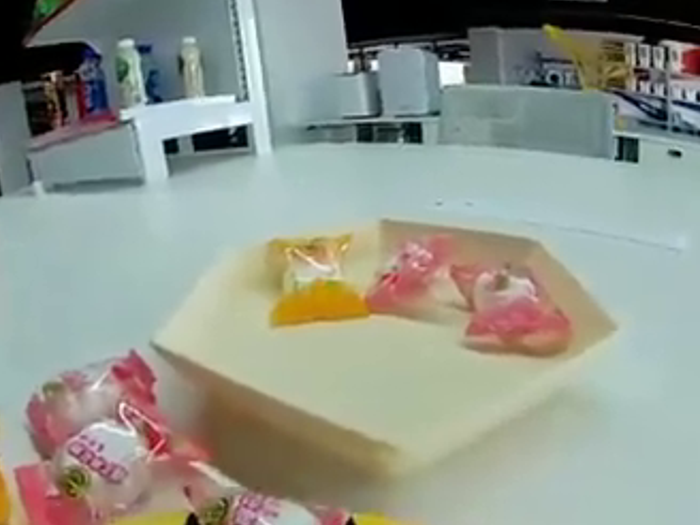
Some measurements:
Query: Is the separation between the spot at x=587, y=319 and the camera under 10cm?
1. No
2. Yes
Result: 1
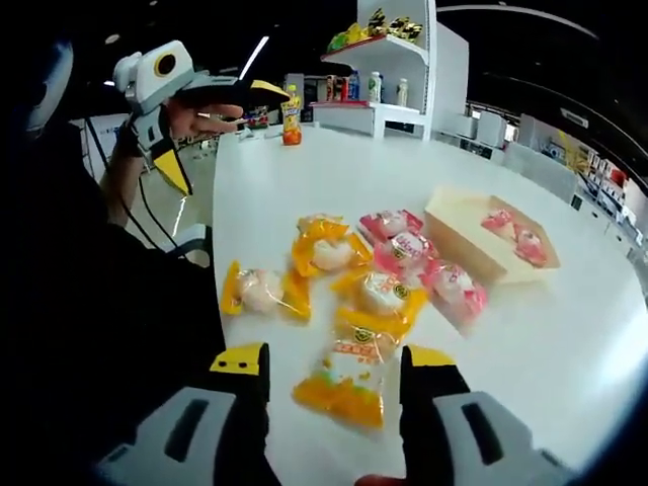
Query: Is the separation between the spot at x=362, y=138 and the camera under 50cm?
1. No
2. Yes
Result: 1
